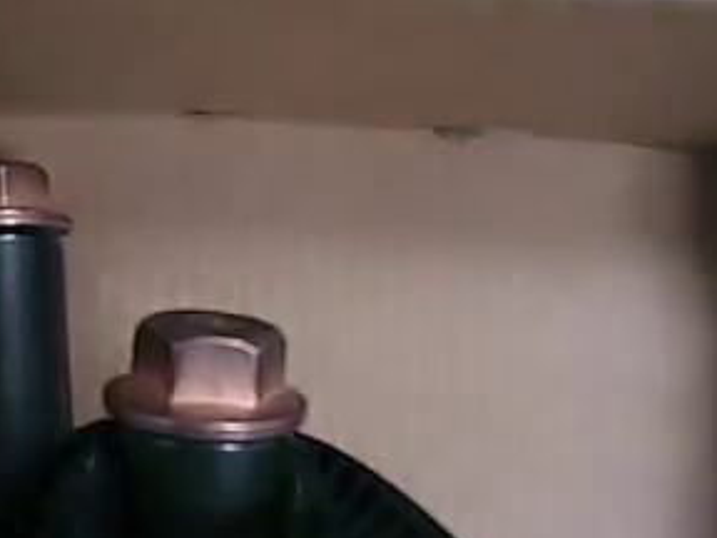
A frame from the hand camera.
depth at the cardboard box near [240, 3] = 13.0 cm
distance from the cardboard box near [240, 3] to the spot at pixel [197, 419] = 4.9 cm
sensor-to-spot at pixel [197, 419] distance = 11.3 cm
